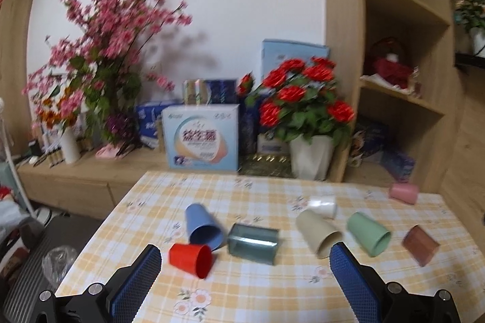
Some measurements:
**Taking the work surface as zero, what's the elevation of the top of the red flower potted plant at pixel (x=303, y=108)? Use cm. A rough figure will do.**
37 cm

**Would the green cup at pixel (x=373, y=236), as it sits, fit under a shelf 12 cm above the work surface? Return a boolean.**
true

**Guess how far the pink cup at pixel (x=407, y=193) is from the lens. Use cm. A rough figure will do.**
55 cm

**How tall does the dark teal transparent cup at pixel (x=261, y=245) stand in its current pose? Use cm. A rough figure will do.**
6 cm

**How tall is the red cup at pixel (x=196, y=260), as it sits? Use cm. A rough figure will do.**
6 cm

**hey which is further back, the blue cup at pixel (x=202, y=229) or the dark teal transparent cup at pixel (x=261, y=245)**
the blue cup

